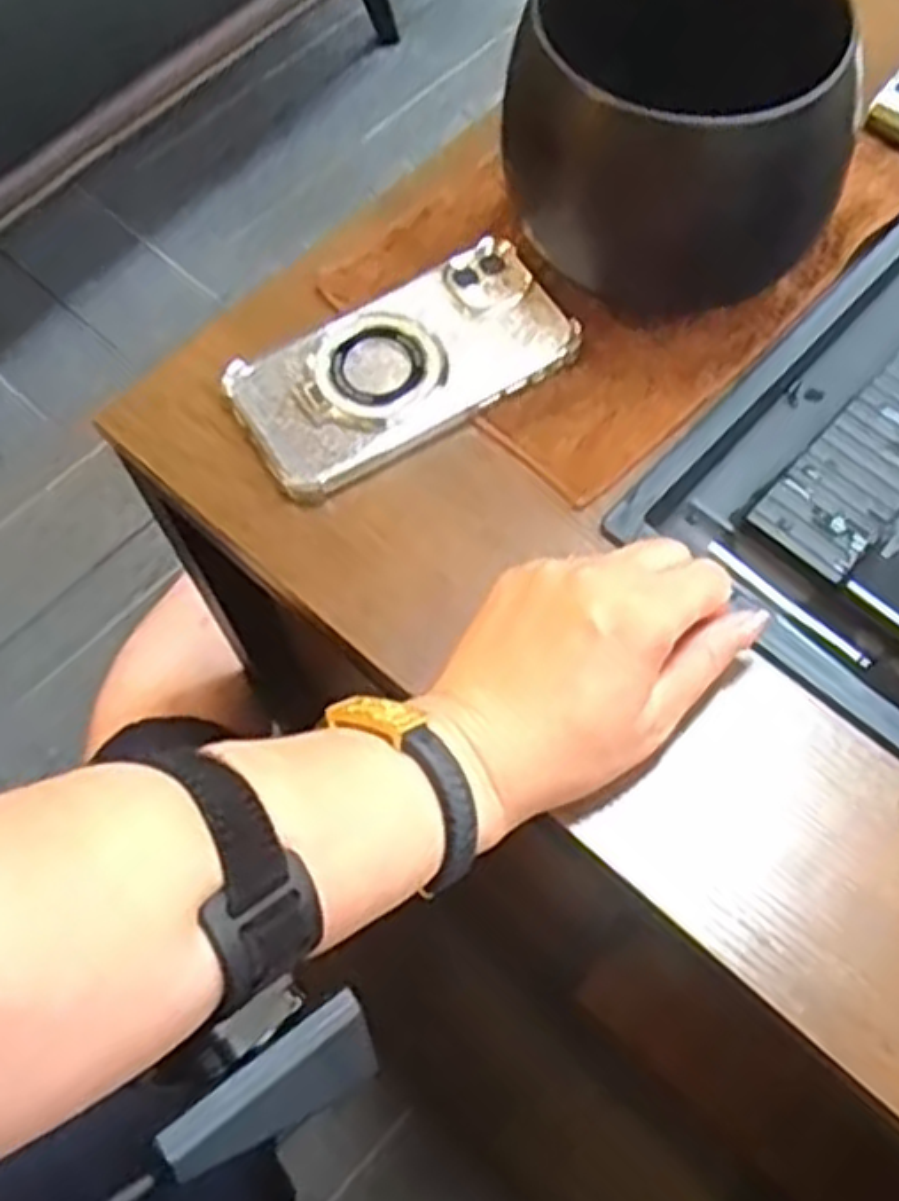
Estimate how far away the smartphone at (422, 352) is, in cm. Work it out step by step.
Edges: (249, 440), (546, 291)
Physical size across the view ≈ 14.7 cm
Size in pixels = √((546 − 249)² + (440 − 291)²) = 332 px
Focal length ≈ 1120 px
Depth = focal length × physical size / size in pixels = 1120 × 14.7 / 332 = 49.6 cm
